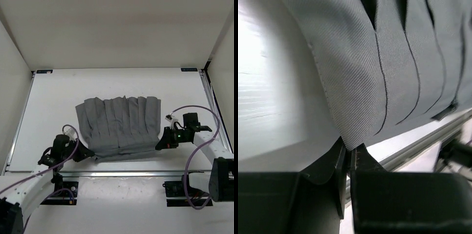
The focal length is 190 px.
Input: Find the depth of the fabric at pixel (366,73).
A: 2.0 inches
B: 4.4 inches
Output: B
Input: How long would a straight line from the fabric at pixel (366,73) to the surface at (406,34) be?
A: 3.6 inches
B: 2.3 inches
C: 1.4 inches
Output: B
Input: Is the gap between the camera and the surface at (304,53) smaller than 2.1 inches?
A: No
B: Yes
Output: A
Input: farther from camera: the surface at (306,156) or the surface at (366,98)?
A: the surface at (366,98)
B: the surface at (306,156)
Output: B
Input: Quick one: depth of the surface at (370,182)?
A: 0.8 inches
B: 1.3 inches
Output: B
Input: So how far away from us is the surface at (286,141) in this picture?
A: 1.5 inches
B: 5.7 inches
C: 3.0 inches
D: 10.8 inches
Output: B
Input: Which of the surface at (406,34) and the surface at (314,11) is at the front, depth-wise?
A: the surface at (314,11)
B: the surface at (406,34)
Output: A
